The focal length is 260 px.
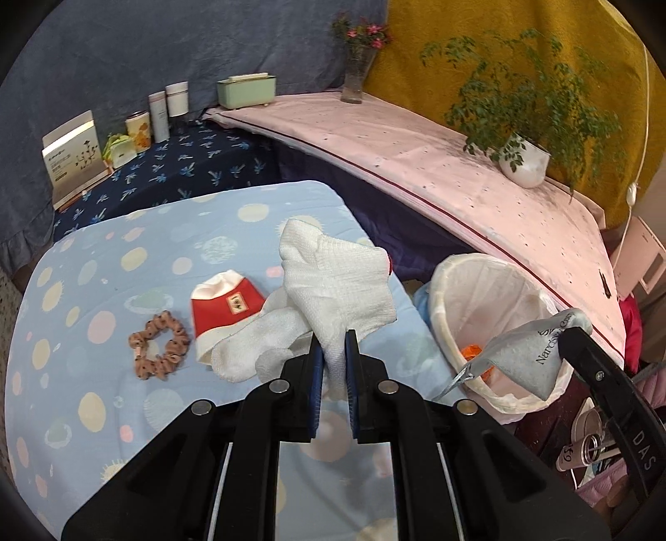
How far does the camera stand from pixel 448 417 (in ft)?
0.217

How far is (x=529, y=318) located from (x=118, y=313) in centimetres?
60.5

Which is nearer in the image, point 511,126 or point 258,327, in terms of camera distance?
point 258,327

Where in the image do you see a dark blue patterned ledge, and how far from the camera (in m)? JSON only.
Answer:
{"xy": [187, 167], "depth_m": 0.545}

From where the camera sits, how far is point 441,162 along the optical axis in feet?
1.796

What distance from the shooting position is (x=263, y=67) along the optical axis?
0.761 meters

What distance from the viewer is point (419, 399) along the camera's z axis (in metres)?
0.069

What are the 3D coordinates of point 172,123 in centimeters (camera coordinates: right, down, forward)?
(-59.7, -54.2, 69.0)

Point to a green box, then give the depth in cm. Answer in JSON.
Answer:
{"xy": [248, 90], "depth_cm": 66.9}

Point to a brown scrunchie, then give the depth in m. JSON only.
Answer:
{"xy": [158, 348], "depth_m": 0.217}

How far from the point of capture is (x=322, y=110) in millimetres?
765

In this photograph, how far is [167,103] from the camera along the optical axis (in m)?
0.613

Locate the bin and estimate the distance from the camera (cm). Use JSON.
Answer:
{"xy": [454, 287], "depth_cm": 38.3}

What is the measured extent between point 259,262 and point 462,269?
0.959 ft

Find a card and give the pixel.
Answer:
(73, 150)

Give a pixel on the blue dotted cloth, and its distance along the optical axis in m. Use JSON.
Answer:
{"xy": [125, 258], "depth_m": 0.285}

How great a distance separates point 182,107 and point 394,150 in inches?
29.76

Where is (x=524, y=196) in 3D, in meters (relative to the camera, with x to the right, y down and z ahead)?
(0.514, -0.198, 0.529)

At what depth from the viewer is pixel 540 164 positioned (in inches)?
19.57

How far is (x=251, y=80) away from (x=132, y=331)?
0.823 meters

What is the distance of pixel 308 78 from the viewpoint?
927mm

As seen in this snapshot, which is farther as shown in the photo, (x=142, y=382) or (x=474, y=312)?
(x=474, y=312)

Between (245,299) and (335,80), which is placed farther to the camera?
(335,80)
